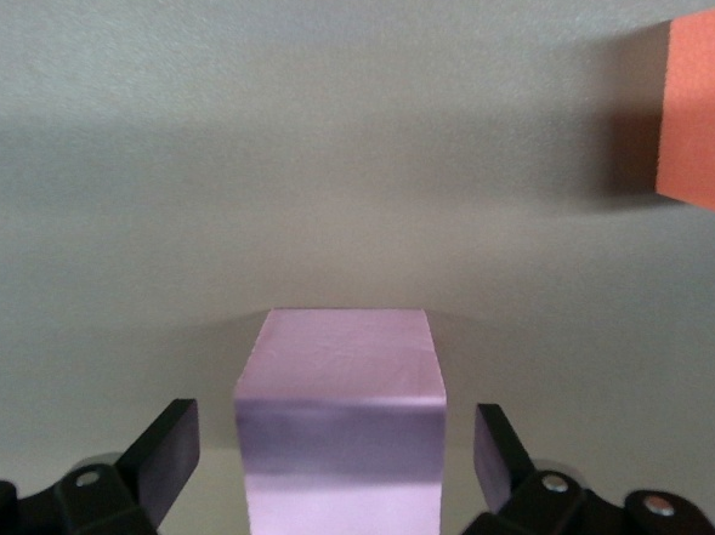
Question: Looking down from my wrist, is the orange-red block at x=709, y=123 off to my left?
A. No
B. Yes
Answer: A

